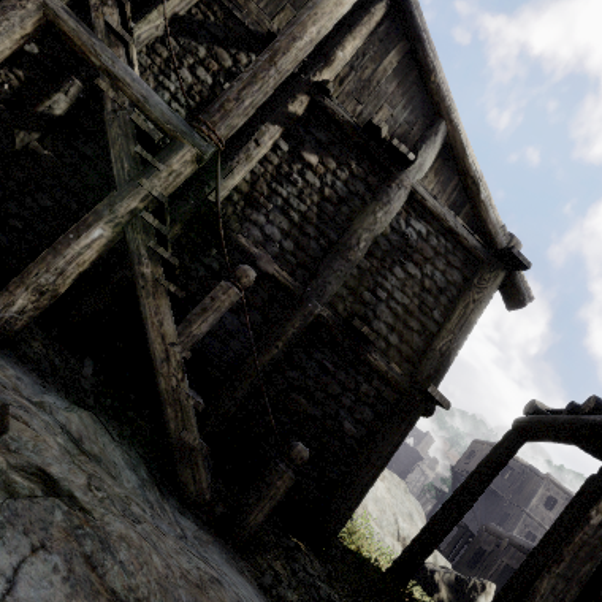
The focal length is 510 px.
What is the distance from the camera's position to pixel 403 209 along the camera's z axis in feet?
29.5

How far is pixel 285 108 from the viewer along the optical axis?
8.44m

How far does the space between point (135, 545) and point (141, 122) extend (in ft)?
14.1

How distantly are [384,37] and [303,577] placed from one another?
8.83 metres

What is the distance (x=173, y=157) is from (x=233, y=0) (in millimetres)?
4355

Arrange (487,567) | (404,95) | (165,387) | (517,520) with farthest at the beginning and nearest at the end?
(517,520), (487,567), (404,95), (165,387)

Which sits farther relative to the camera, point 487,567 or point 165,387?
point 487,567

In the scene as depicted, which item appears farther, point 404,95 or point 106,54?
point 404,95

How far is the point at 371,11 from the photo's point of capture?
8959 mm

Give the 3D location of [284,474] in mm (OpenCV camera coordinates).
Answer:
(-177, 1954, 5946)

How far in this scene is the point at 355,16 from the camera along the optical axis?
8948mm

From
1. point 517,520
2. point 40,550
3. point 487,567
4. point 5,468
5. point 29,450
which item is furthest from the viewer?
point 517,520

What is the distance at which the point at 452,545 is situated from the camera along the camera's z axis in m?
22.3

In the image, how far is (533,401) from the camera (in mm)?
11630

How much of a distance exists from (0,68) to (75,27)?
106 inches

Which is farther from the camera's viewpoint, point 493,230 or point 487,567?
point 487,567

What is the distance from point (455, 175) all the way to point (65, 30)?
22.2 feet

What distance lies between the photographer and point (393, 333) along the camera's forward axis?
8.76 m

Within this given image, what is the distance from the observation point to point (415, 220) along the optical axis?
9052mm

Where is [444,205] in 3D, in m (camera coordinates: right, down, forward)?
(2.64, -1.79, 9.13)

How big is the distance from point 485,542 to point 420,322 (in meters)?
16.8

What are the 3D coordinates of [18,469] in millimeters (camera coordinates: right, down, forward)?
(-2017, 1187, 3751)

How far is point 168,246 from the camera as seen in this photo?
6.36 metres
